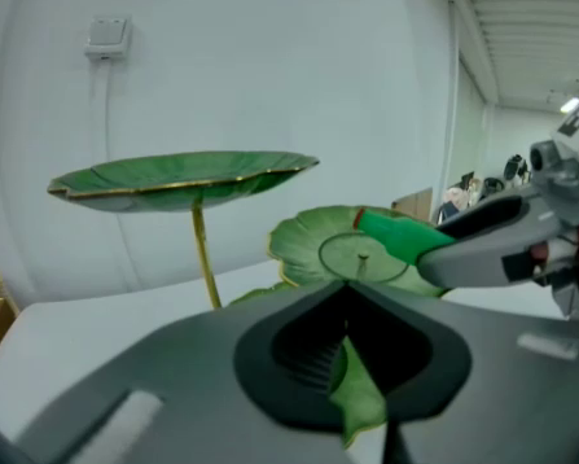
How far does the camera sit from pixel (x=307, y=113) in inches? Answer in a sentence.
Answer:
I'd say 20 inches.
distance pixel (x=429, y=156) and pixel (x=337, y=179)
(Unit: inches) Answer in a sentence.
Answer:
That's roughly 36 inches.
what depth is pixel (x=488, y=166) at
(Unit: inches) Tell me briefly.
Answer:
120 inches, roughly.
